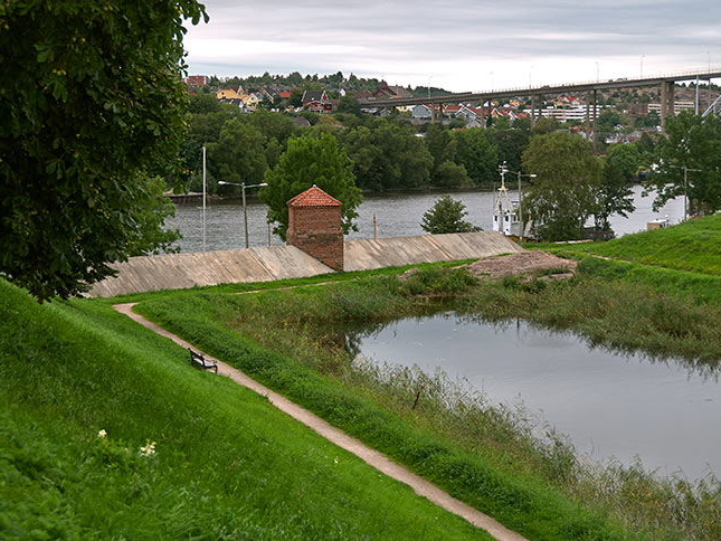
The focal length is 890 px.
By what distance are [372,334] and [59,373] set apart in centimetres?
2029

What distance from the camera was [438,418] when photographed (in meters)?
19.2

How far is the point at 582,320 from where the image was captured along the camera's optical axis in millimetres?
33651

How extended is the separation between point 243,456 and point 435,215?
5622 cm

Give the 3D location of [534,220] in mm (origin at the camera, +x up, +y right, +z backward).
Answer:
(3983, 13967, -71013)

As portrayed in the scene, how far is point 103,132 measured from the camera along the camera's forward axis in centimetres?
1143

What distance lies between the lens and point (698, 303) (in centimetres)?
3598

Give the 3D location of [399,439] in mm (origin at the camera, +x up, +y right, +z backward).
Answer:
(-3173, 733, -16635)

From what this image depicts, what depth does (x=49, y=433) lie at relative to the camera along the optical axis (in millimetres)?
9841

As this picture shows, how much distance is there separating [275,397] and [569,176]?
5337 centimetres

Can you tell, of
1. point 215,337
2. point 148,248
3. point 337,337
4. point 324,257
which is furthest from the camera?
point 148,248

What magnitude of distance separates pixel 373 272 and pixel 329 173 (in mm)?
25181

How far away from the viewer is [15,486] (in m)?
8.04

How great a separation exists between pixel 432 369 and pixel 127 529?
19178 mm

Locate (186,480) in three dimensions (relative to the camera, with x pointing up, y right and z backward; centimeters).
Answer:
(-245, -204, -1039)

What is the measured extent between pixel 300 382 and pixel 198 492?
10.4 meters

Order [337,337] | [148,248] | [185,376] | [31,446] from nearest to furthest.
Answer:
[31,446] → [185,376] → [337,337] → [148,248]

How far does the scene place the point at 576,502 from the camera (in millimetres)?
14487

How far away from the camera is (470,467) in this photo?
15.0 meters

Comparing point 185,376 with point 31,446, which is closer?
point 31,446

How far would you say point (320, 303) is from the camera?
3373 centimetres

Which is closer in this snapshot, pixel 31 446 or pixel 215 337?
pixel 31 446

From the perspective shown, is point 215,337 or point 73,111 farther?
point 215,337
